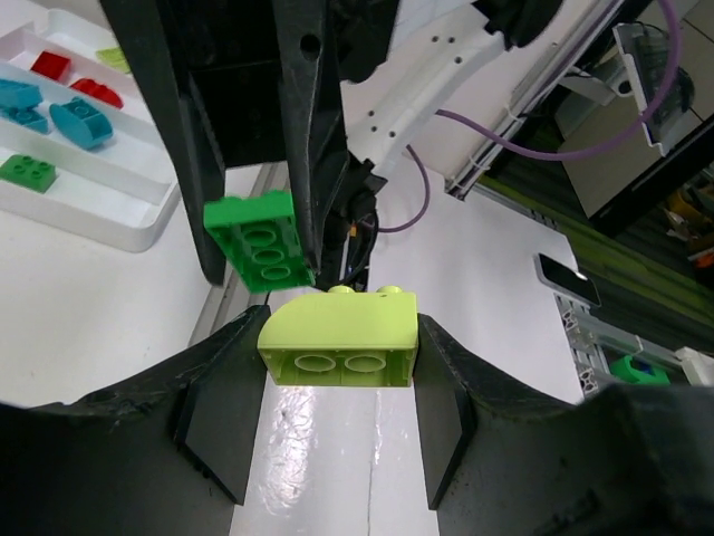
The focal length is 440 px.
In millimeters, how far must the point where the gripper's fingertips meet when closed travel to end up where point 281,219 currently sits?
43

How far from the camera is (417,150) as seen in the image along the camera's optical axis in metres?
0.845

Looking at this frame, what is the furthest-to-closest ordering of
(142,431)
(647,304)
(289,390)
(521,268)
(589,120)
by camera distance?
1. (589,120)
2. (647,304)
3. (521,268)
4. (289,390)
5. (142,431)

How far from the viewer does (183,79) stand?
16.1 cm

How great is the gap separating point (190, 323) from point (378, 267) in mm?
283

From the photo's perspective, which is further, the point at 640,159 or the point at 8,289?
the point at 640,159

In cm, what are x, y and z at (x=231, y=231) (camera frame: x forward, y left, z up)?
(16.1, 4.6, 1.5)

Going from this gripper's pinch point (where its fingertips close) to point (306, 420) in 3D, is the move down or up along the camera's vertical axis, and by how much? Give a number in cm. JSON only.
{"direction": "down", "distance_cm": 13.5}

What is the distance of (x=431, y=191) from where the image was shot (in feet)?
2.729

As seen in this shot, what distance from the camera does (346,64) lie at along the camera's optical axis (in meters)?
0.286

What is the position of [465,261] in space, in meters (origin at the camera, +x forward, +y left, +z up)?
(0.748, -0.186, 0.017)

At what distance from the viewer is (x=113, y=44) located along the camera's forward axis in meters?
0.648

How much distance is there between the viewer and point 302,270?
0.598ft

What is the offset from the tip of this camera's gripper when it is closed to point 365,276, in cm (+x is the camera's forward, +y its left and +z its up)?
(47.0, -1.8, 1.1)

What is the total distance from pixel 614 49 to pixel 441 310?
20.59 inches

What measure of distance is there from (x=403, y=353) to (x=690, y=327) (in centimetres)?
373.8

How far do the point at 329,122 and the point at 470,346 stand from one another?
0.502 meters

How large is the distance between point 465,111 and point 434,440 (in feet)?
2.480

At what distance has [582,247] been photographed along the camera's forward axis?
3.033 meters

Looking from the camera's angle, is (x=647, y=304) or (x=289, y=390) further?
(x=647, y=304)

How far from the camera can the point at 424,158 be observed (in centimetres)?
85.6

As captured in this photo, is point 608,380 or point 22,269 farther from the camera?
point 608,380

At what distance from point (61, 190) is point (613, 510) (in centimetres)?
57.8

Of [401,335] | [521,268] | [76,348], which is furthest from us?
[521,268]

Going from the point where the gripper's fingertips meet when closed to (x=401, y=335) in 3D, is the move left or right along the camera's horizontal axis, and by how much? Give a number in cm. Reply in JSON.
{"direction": "right", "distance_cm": 1.9}

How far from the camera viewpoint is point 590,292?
0.862 meters

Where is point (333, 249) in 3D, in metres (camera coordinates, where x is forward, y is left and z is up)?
(0.586, 0.032, 0.030)
